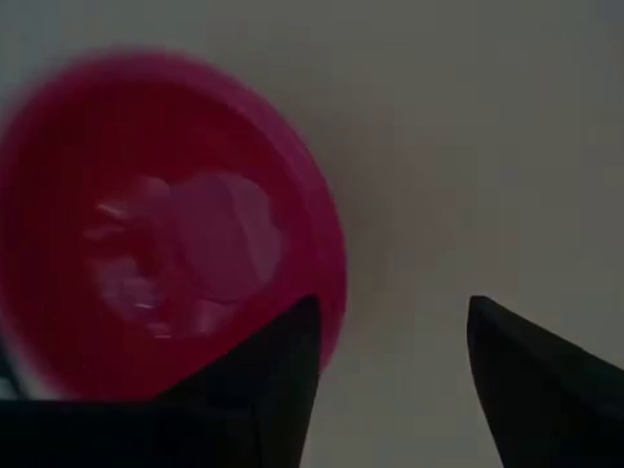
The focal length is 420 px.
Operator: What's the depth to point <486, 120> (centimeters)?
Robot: around 14.1 centimeters
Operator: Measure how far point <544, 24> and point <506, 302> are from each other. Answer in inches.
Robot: around 3.8 inches
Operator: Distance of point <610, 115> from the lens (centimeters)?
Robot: around 12.9 centimeters
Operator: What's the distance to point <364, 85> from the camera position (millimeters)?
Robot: around 153 millimeters
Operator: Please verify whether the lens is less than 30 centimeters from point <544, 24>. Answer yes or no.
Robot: yes
